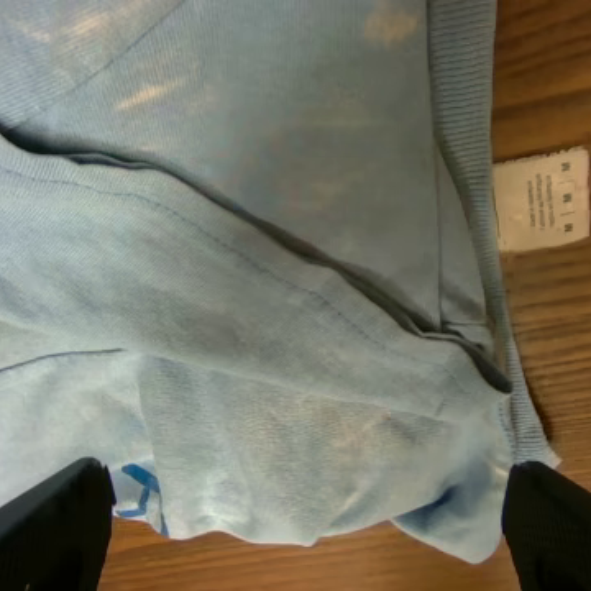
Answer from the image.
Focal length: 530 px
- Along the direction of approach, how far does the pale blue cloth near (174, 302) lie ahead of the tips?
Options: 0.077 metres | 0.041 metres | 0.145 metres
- 0.077 metres
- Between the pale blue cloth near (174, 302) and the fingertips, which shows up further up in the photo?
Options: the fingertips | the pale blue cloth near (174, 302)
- the pale blue cloth near (174, 302)
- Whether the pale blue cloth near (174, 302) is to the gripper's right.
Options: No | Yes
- No
